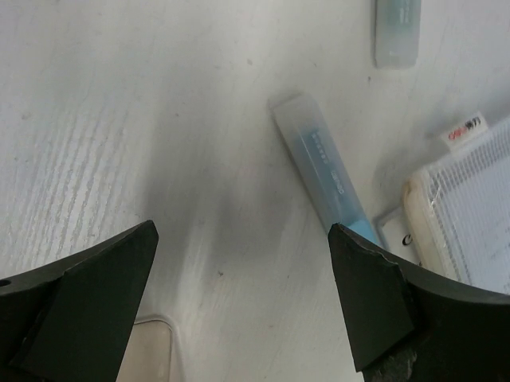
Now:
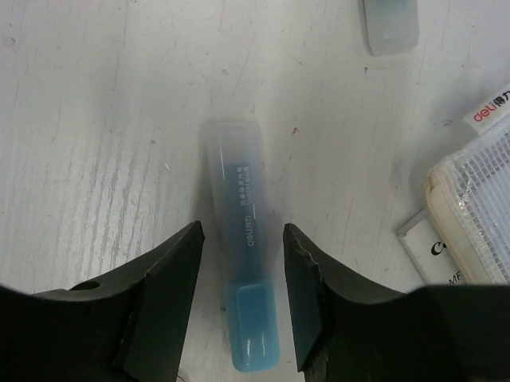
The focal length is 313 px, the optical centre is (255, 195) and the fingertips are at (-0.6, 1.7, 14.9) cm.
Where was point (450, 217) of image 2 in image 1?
[420, 217]
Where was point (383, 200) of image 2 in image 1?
[368, 195]
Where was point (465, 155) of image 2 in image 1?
[438, 166]
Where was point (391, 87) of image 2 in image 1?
[387, 98]
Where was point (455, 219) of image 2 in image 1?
[424, 219]
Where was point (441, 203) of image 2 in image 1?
[415, 204]
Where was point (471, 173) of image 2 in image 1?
[441, 182]
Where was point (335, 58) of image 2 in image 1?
[345, 65]
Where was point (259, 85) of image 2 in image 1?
[277, 79]
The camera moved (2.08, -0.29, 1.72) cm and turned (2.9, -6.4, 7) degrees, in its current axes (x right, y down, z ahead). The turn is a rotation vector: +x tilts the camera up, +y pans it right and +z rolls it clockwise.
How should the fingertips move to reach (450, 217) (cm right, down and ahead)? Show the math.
In image 1: (420, 217)
Lens distortion: small
Corrected for the turn = (420, 217) rotated by (-2.9, 6.4, -7) degrees = (471, 211)
Disparity in x = 471 - 450 = 21 px
Pixels from centre = 471 - 255 = 216 px
Depth = (focal length * move right - pixels from centre * move ahead) / disparity = (313 * 2.08 - 216 * 1.72) / 21 = (651.04 - 371.52) / 21 = 279.52 / 21 = 13.3 cm
Right of the camera = (x - centre x) * depth / focal length = (450 - 255) * 13.3 / 313 = 8.3 cm
Down from the camera = (y - centre y) * depth / focal length = (217 - 195) * 13.3 / 313 = 0.9 cm
Offset = (right, down, depth) - fingertips = (8.3, 0.9, 13.3) - (-0.6, 1.7, 14.9) = (8.9, -0.8, -1.6) cm
Between the fingers? no
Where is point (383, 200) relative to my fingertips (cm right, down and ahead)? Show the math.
In image 1: (368, 195)
Lens distortion: small
Corrected for the turn = (368, 195) rotated by (-2.9, 6.4, -7) degrees = (409, 195)
Disparity in x = 409 - 383 = 26 px
Pixels from centre = 409 - 255 = 154 px
Depth = (focal length * move right - pixels from centre * move ahead) / disparity = (313 * 2.08 - 154 * 1.72) / 26 = (651.04 - 264.88) / 26 = 386.16 / 26 = 14.9 cm
Right of the camera = (x - centre x) * depth / focal length = (383 - 255) * 14.9 / 313 = 6.1 cm
Down from the camera = (y - centre y) * depth / focal length = (200 - 195) * 14.9 / 313 = 0.2 cm
Offset = (right, down, depth) - fingertips = (6.1, 0.2, 14.9) - (-0.6, 1.7, 14.9) = (6.7, -1.5, 0.0) cm
Between the fingers? no
